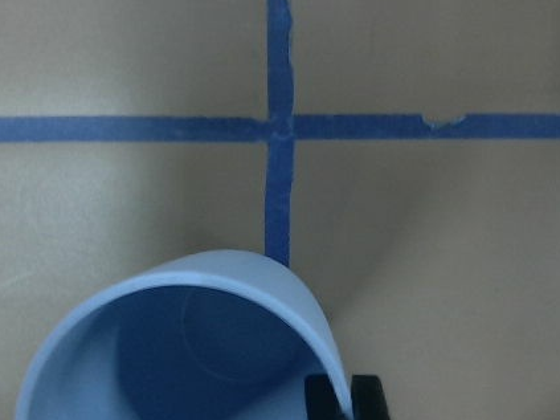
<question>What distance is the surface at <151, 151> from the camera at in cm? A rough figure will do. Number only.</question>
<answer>24</answer>
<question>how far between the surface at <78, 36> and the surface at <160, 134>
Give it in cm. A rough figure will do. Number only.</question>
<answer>5</answer>
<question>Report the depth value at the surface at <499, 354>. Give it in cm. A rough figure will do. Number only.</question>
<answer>26</answer>
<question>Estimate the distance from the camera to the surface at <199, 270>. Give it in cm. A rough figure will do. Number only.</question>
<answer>17</answer>
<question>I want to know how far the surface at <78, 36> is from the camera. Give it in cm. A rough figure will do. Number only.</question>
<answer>23</answer>
